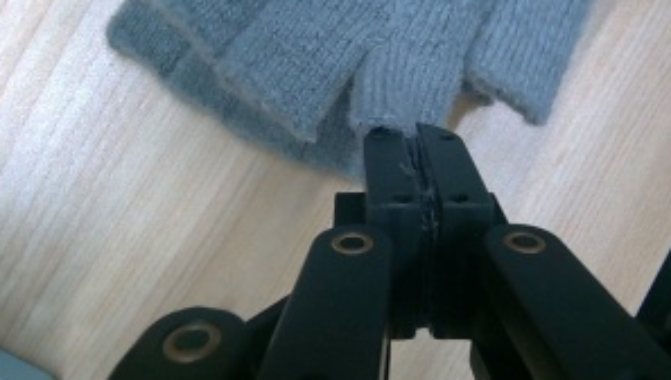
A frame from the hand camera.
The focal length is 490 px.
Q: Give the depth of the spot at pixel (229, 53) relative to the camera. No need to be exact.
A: 11 centimeters
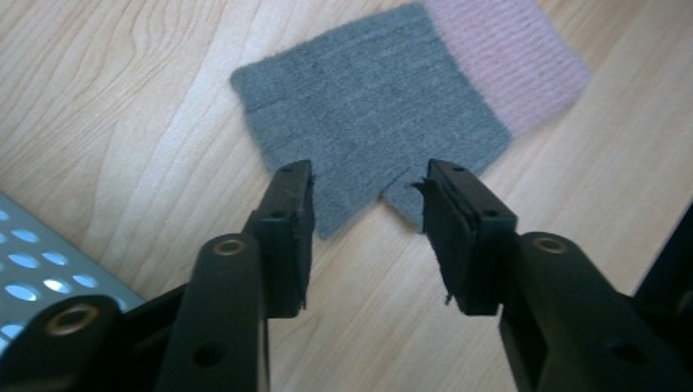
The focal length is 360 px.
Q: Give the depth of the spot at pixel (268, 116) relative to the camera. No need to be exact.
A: 17 centimeters
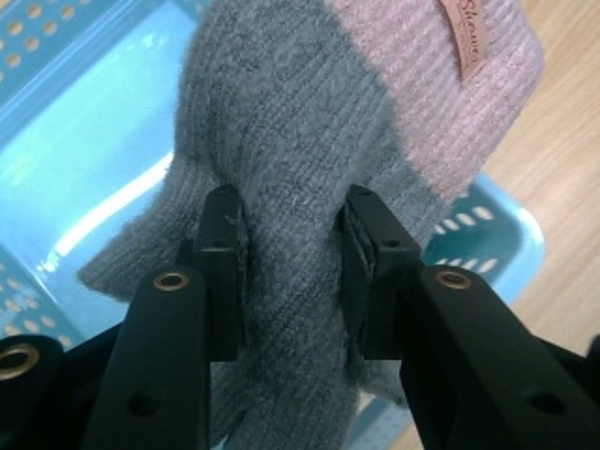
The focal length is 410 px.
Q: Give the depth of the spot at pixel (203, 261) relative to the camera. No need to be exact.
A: 8 centimeters
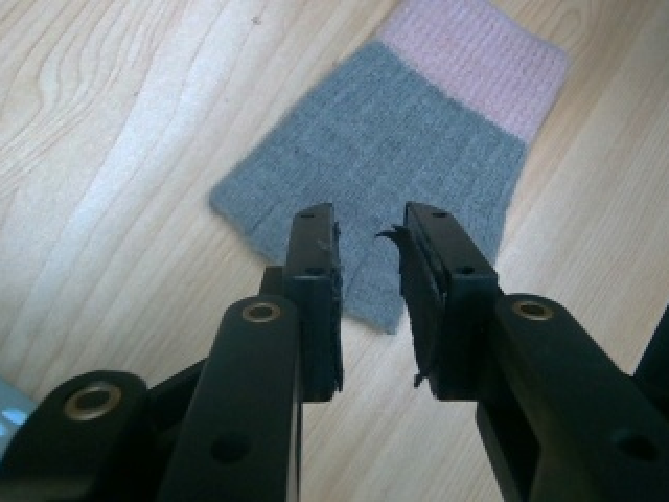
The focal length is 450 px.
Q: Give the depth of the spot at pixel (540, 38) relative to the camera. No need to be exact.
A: 20 centimeters
